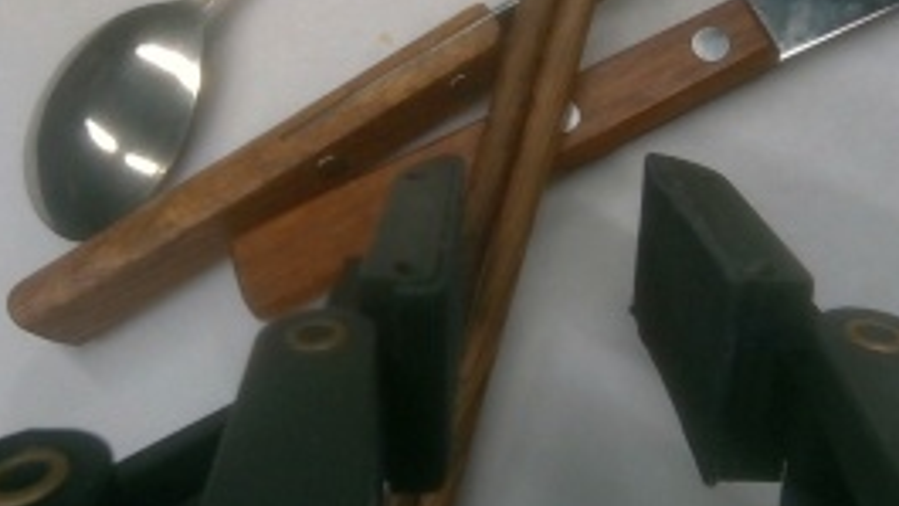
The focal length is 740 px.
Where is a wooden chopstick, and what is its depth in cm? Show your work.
Position in the image: (541, 52)
Endpoints: (479, 148), (551, 167)
Size in the image = sqrt((551 - 479)**2 + (167 - 148)**2) = 74 px
Real size ~ 1.2 cm
Depth = focal length * real size / size in the image = 740 * 1.2 / 74 = 12.0 cm
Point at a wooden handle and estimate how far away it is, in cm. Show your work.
Position in the image: (113, 273)
Endpoints: (27, 327), (498, 37)
Size in the image = sqrt((498 - 27)**2 + (327 - 37)**2) = 553 px
Real size ~ 9.5 cm
Depth = focal length * real size / size in the image = 740 * 9.5 / 553 = 12.7 cm
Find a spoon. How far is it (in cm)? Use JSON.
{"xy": [123, 93], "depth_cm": 15.0}
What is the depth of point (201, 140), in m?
0.15
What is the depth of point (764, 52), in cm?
12.1
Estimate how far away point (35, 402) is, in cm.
14.0
